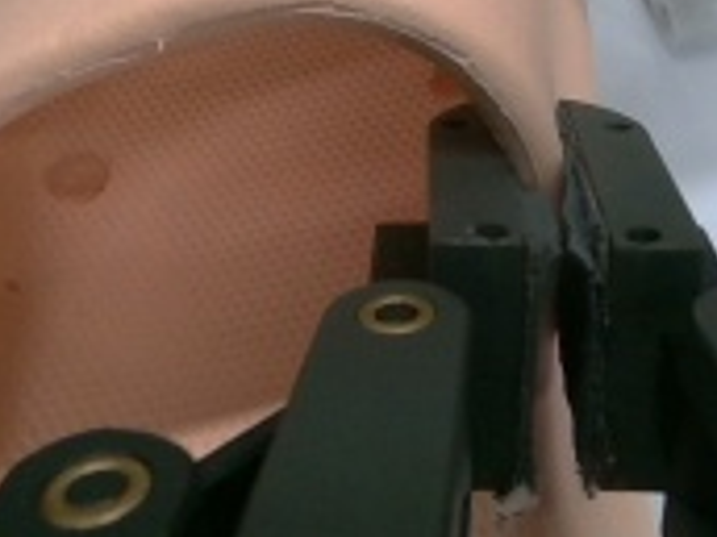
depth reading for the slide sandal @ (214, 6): 4 inches
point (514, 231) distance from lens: 3 inches
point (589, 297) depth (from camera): 3 inches
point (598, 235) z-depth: 3 inches
